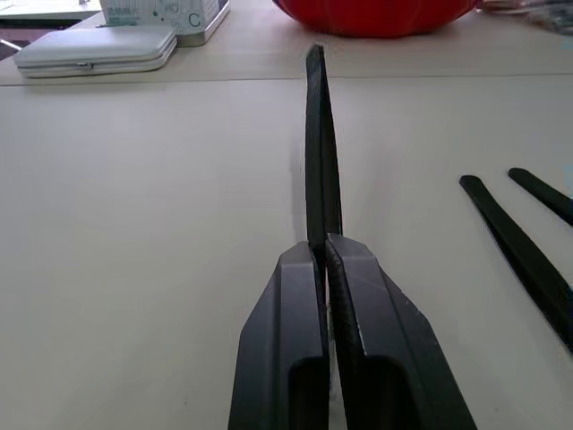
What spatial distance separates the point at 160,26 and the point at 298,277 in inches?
12.95

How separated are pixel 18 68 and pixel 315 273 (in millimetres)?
329

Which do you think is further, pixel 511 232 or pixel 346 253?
pixel 511 232

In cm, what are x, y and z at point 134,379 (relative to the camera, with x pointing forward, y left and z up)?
(8.9, 3.9, -4.2)

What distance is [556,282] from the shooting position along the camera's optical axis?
0.11 meters

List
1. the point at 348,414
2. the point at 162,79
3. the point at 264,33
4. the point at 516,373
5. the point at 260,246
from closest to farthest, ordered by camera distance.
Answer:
the point at 348,414, the point at 516,373, the point at 260,246, the point at 162,79, the point at 264,33

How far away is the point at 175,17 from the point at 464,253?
318mm

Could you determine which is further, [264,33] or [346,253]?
[264,33]

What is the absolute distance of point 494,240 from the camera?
12.8 cm

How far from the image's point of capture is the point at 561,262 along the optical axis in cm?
11.8

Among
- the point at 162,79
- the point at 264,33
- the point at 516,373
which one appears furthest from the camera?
the point at 264,33

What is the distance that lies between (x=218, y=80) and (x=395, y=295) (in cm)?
23.5

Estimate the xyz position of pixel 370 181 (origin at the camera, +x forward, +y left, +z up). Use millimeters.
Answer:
(153, -36, 14)

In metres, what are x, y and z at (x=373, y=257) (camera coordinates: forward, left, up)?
(0.078, -0.019, -0.010)

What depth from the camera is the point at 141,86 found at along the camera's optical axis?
259 mm

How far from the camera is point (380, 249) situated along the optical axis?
122mm

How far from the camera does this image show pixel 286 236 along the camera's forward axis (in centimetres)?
12.7

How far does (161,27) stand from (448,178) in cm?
28.9

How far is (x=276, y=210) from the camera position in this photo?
140mm

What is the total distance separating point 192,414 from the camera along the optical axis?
0.265ft

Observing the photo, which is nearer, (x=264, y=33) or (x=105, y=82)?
(x=105, y=82)

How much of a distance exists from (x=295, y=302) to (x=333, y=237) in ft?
0.10

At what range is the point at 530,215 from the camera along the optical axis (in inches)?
5.34
